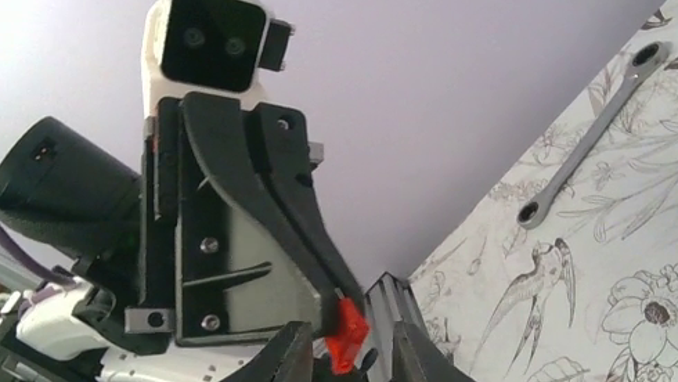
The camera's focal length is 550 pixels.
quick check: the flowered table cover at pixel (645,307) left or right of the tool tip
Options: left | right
right
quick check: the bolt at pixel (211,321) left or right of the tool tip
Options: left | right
left
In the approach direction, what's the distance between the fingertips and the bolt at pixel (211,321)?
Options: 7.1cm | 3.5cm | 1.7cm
3.5cm
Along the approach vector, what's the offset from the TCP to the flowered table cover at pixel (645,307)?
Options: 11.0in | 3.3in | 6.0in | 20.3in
6.0in
